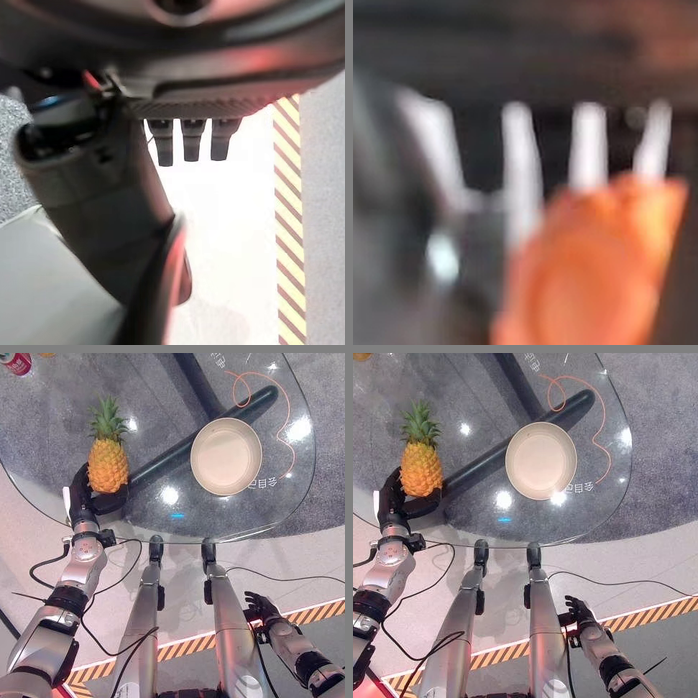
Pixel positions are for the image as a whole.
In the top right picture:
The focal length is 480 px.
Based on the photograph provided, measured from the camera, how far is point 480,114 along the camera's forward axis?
0.423 ft

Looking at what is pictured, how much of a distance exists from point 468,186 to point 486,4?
0.098 m

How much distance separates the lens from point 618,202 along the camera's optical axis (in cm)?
12.6

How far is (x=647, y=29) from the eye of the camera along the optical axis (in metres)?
0.053

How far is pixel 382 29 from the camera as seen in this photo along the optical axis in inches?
2.41

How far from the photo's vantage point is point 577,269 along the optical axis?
0.409 ft

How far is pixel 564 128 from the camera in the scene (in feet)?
0.453

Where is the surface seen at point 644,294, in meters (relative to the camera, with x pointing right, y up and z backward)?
(0.029, -0.029, -0.112)

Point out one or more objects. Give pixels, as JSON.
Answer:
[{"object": "fruit", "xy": [578, 307]}]

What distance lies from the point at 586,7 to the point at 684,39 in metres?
0.012

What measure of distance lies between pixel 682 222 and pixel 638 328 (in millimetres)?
58

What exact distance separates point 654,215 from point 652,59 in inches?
2.68

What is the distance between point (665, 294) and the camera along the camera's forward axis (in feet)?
0.213

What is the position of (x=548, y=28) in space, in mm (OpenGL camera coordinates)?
(3, 15, -56)

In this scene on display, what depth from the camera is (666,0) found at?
0.158 feet
